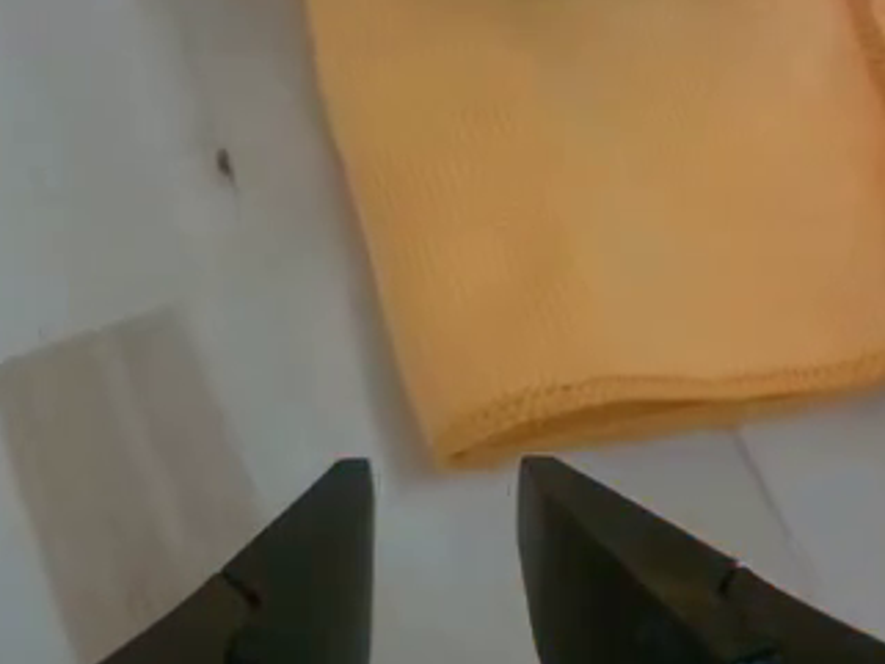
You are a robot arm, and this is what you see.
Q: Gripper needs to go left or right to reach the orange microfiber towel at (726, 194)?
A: Right
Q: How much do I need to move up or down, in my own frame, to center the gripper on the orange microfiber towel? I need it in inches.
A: 0.7 inches up
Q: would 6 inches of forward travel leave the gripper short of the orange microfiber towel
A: No
